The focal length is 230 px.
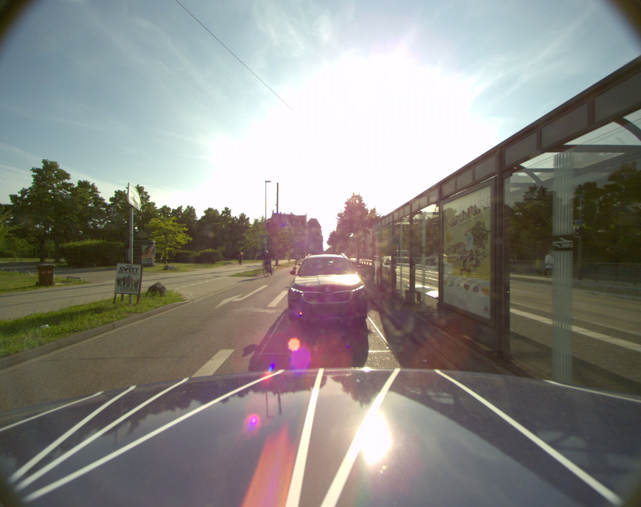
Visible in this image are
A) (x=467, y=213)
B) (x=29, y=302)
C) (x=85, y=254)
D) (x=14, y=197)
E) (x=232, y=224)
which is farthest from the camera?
(x=232, y=224)

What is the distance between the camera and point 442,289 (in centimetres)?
383

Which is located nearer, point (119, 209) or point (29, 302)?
point (29, 302)

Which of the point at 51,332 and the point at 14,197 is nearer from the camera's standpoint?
the point at 51,332

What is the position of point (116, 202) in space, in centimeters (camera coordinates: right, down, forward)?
(-3839, -997, 4211)

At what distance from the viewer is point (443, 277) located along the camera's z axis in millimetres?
3850

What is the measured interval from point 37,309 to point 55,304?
2.27ft

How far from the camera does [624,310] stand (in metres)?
6.94

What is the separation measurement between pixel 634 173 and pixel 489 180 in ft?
6.10

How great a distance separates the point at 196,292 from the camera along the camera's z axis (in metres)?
9.98

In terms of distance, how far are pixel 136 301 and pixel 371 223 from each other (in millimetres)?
13984

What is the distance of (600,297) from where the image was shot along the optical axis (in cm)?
894

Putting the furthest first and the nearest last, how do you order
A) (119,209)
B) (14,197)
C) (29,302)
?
(119,209) > (14,197) > (29,302)

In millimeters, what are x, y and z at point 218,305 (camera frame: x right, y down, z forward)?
(-3556, 1695, 7747)

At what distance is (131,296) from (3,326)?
2.19m

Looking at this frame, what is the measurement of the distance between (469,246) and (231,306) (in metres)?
6.90

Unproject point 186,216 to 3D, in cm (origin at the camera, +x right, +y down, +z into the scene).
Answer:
(-2932, -851, 4876)

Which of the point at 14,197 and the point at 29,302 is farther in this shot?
the point at 14,197

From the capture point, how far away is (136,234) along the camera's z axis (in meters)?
38.5

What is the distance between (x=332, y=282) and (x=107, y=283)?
13.0 m

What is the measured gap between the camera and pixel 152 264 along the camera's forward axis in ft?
71.8

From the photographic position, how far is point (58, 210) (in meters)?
32.0

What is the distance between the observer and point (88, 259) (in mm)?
21968
